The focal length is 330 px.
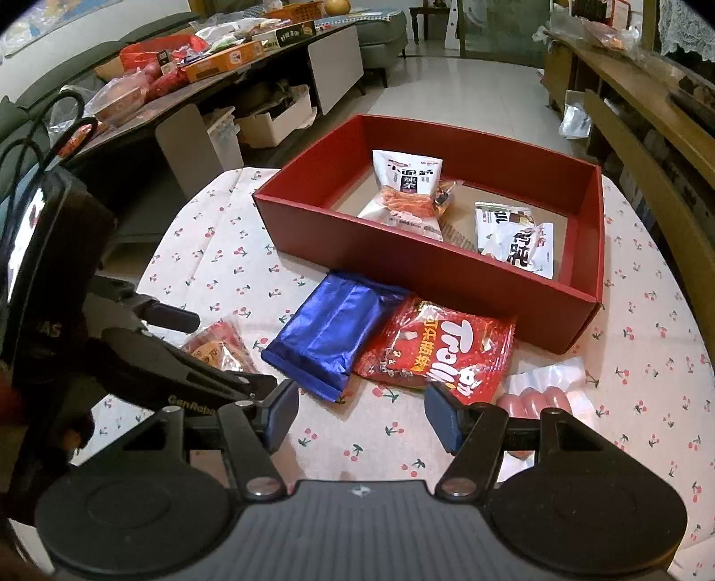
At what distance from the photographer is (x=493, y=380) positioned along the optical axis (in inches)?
7.73

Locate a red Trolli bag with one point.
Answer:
[443, 353]

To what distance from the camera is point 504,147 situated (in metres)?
0.289

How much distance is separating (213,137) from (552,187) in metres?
0.636

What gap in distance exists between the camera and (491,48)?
1706 millimetres

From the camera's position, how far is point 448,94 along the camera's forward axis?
51.12 inches

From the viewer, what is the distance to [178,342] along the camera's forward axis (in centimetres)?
27.4

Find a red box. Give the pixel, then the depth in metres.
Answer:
[429,273], 0.230 metres

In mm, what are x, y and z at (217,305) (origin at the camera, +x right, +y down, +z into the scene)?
(-134, -5, 294)

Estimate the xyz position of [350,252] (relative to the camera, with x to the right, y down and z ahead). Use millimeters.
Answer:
(-8, -47, 264)

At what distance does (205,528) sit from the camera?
0.041m

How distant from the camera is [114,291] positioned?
0.182 meters

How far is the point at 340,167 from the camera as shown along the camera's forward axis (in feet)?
1.174

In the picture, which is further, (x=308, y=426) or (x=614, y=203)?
(x=614, y=203)

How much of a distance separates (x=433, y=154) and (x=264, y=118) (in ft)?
1.994

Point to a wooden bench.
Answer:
[648, 148]

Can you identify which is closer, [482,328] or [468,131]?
[482,328]

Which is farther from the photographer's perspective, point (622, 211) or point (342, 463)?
point (622, 211)

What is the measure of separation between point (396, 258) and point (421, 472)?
0.149 meters

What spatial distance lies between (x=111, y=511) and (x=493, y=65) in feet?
8.413

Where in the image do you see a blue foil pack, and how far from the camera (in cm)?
(331, 335), 23.8 cm

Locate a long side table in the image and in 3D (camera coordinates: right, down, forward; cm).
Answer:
[335, 69], at (-9.2, -90.1, 99.8)

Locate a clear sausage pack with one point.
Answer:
(541, 393)
